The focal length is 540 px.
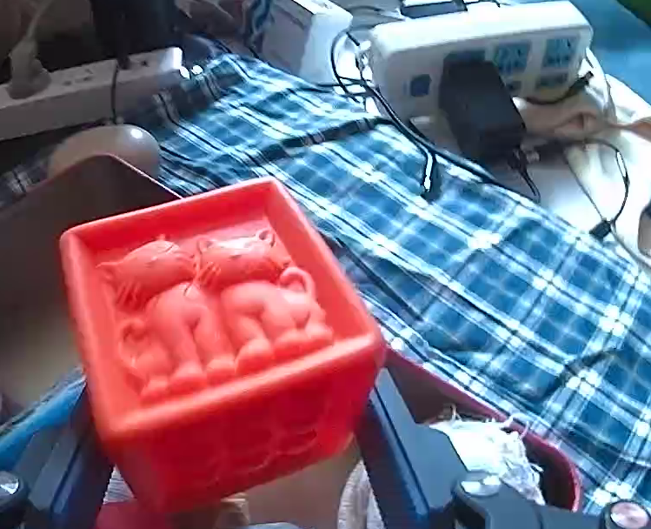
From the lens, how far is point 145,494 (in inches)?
3.78

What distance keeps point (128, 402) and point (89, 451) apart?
0.015 m

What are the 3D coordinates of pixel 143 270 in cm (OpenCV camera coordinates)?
(-3.5, 0.1, 9.9)

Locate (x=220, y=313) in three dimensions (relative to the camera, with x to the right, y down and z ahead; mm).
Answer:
(-19, 9, 97)

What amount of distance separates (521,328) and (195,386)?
18.3 cm

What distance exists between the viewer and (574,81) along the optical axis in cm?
40.2

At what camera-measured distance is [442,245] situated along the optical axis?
0.265 m

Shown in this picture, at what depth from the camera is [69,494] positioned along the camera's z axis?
7.3cm

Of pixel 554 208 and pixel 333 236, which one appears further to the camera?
pixel 554 208

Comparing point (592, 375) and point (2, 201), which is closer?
point (592, 375)

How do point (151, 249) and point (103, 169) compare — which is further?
point (103, 169)

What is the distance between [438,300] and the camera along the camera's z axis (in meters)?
0.244

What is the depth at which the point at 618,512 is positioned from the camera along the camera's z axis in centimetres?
7.2

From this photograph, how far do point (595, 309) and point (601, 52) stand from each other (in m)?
0.398

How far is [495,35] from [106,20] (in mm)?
296

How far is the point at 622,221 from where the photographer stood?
1.016ft

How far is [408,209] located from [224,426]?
0.706ft

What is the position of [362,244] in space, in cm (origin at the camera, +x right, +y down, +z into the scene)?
(1.9, -1.0, 26.4)

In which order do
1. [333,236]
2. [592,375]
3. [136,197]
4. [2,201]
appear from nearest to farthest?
[592,375] < [136,197] < [333,236] < [2,201]

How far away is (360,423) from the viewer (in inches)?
4.22

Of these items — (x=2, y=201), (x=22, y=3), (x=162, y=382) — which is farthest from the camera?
(x=22, y=3)

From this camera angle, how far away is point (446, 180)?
30.0 cm

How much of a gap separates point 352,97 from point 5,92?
26.7cm
